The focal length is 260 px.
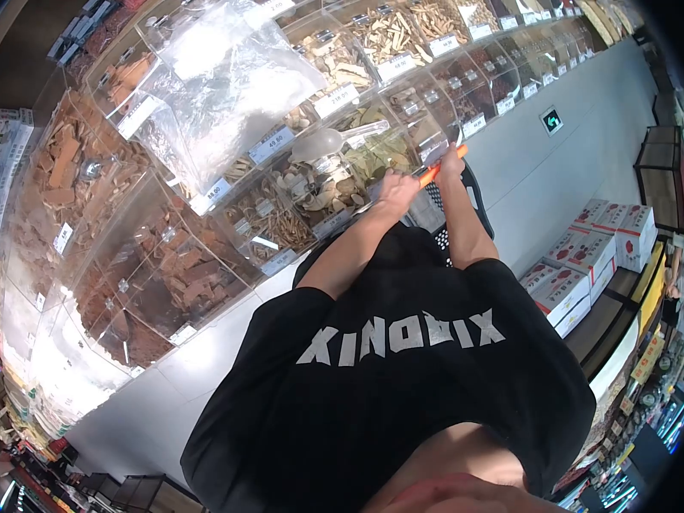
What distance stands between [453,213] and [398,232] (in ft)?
0.473

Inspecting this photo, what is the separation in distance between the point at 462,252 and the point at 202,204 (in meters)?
0.521

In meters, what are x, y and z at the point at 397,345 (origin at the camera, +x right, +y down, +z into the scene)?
(0.058, 0.091, 0.256)

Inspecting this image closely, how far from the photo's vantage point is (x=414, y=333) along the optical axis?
266mm

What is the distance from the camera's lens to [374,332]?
268 mm

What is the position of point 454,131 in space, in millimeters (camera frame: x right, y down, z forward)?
(371, -398, 728)

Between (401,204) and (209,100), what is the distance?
43.9 cm

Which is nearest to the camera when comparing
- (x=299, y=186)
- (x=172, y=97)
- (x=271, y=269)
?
(x=172, y=97)

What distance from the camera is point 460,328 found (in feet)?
0.939

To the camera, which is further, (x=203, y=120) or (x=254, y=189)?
(x=254, y=189)

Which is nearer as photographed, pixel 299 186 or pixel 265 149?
pixel 265 149

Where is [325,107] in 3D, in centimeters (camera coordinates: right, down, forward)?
(-2.8, -31.3, 49.1)

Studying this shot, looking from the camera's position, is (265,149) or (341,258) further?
(265,149)

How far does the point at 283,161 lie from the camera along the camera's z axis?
0.595 metres

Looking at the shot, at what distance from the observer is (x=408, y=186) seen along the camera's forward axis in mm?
522

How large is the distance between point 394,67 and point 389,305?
1.678ft

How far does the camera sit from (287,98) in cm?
44.8

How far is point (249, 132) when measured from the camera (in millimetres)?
459

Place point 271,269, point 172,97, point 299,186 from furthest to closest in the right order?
point 271,269 > point 299,186 > point 172,97

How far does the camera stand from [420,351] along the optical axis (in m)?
0.245

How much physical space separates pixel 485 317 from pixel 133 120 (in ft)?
2.250

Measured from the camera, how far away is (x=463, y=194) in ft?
1.595

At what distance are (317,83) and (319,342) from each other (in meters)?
0.461
